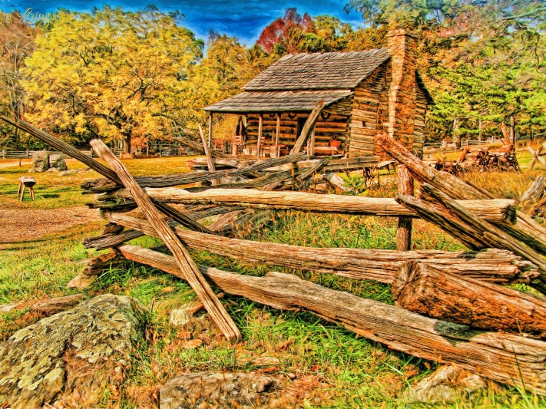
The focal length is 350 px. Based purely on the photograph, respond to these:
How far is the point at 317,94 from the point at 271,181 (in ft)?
25.8

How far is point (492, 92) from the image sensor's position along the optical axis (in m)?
3.76

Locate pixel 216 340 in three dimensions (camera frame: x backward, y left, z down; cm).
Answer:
(-297, 49, 117)

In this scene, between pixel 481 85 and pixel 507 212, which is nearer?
pixel 507 212

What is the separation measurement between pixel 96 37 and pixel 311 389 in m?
4.66

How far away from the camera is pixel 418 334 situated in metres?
2.28

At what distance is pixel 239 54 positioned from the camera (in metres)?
5.09

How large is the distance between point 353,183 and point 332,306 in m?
2.61

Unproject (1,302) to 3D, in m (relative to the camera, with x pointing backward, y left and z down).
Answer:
(-3.90, 3.12, 1.13)

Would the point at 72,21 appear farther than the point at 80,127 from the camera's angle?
No

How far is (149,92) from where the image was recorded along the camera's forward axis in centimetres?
707

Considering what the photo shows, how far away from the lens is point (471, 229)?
2.20 metres

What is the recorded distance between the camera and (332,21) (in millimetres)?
3260

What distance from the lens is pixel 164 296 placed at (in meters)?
3.71

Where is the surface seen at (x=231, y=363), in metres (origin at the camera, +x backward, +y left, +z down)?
(-2.66, 0.32, 1.22)

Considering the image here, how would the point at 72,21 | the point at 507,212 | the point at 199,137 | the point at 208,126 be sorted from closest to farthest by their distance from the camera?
1. the point at 507,212
2. the point at 72,21
3. the point at 199,137
4. the point at 208,126

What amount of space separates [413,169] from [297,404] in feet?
5.65

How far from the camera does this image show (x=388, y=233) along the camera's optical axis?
390cm

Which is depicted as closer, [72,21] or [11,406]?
[11,406]

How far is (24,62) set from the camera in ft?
13.5

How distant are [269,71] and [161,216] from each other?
37.6 ft

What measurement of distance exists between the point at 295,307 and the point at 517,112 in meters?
2.82

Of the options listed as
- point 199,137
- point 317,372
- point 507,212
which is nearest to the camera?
point 507,212
